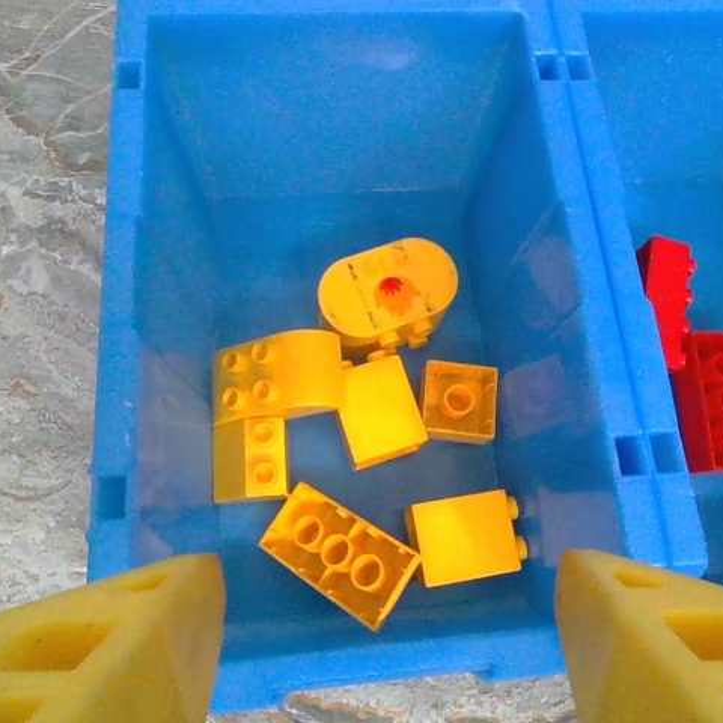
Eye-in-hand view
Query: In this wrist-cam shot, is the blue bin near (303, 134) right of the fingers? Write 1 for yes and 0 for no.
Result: 0
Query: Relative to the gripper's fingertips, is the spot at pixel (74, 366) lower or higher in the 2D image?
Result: Higher.
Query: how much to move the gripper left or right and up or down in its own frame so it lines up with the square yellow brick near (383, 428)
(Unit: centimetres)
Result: 0.1 centimeters to the left, then 5.6 centimeters down.
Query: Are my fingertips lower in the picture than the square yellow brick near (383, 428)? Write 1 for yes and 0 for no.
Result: 1.
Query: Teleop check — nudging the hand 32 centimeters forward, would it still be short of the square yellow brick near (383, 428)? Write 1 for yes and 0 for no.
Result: 0
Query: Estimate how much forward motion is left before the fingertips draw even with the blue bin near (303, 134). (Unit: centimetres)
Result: 20.9 centimeters.
